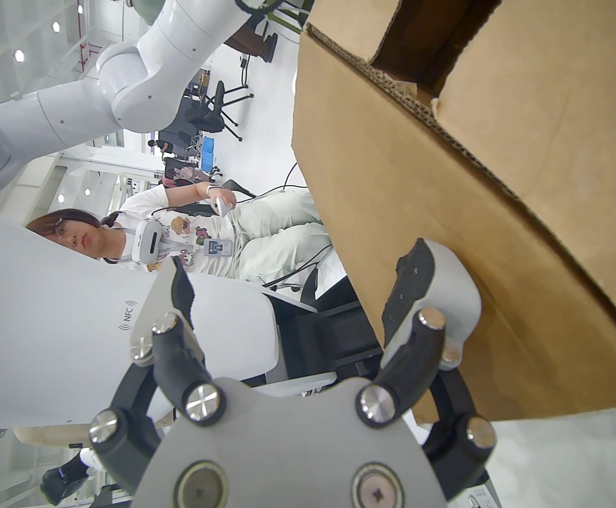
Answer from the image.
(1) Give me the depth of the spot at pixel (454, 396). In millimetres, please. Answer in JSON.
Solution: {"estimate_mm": 69}
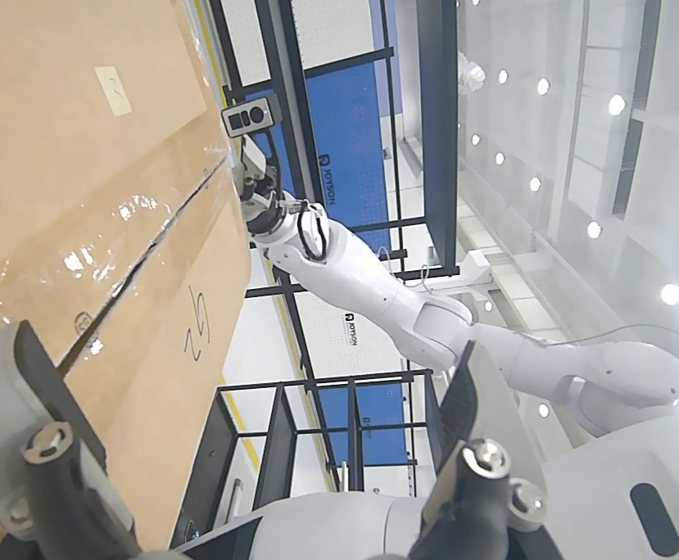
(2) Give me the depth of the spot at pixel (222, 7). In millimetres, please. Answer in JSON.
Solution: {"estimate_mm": 2574}
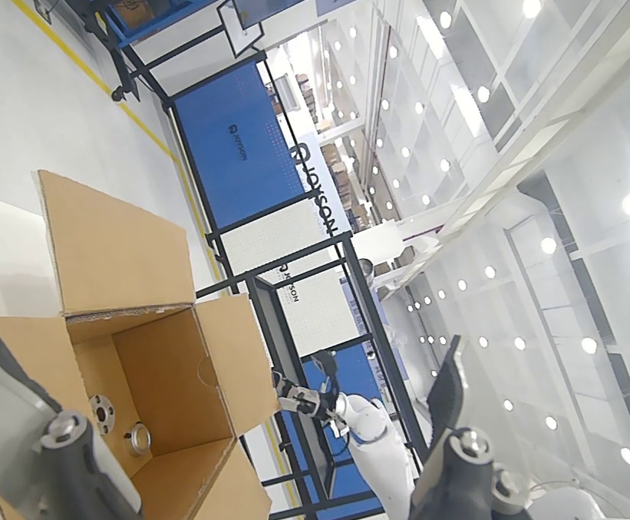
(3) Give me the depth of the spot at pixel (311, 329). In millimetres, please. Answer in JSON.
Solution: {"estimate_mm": 3334}
